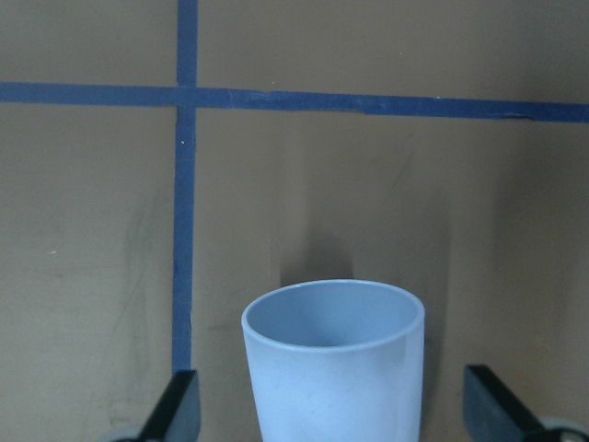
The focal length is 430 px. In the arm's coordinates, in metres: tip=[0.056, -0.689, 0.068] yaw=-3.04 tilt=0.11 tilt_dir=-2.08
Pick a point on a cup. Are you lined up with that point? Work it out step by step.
Cup: pixel (333, 369)
Spot straight below the gripper: (328, 376)
Gap right in the picture ≈ 0.002 m
Gap up in the picture ≈ 0.005 m
Picture right, in the arm's axes = (cos(yaw), sin(yaw)) = (cos(-3.04), sin(-3.04)) = (-0.995, -0.101)
Picture up, in the arm's axes = (-sin(yaw), cos(yaw)) = (0.101, -0.995)
Move = gap right × picture right + gap up × picture up = 0.002 × (-0.995, -0.101) + 0.005 × (0.101, -0.995) = (-0.001, -0.005) m
New position = tip + move = (0.056, -0.689) + (-0.001, -0.005) = (0.055, -0.694) m
Length of the move = √((-0.001)² + (-0.005)²) = 0.005 m
Lined up (within 0.02 m)? 0.005 < 0.02, so yes
